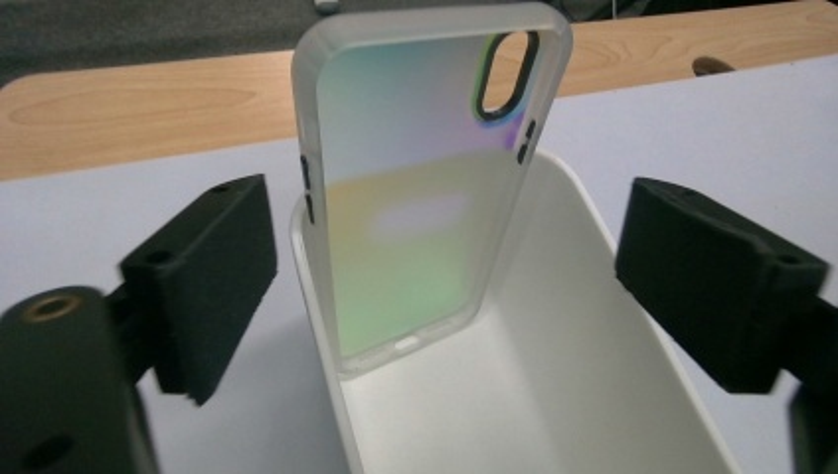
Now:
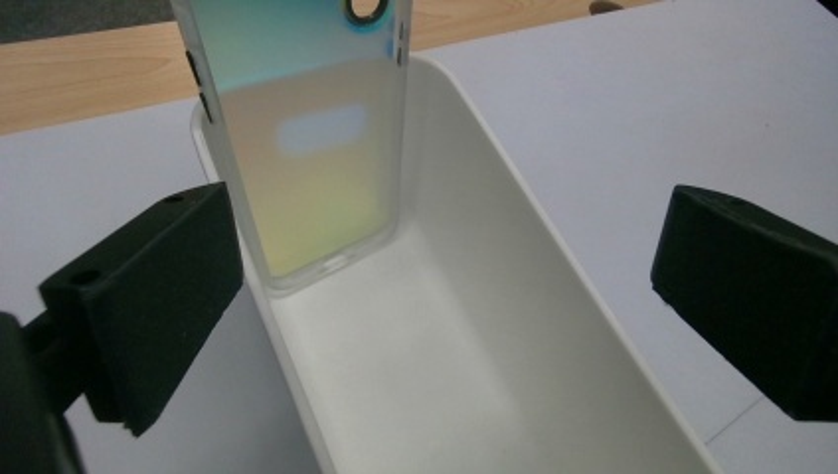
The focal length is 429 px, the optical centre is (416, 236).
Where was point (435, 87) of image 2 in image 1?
[554, 185]
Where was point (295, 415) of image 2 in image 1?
out of view
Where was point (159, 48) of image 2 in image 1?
[247, 80]
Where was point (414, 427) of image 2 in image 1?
out of view
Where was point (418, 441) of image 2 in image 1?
out of view
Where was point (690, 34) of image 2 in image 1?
[811, 104]
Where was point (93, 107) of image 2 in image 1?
[178, 139]
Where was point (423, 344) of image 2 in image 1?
[496, 452]
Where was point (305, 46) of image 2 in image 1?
[424, 141]
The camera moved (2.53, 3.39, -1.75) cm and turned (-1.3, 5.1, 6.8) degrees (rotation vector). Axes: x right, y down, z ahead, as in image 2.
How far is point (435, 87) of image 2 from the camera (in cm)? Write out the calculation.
In image 1: (554, 185)
Lens distortion: small
Without the rotation = (554, 185) rotated by (1.3, -5.1, -6.8) degrees = (506, 163)
Shift in y = 163 - 87 = 76 px
Pixels from centre = 163 - 236 = -73 px
Depth = (focal length * move down - pixels from centre * move ahead) / shift = (429 * 3.39 - (-73) * (-1.75)) / 76 = (1454.31 - 127.75) / 76 = 1326.56 / 76 = 17.5 cm
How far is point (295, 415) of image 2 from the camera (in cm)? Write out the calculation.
In image 1: out of view, so can't triangulate
Depth by eye: about 18.5 cm
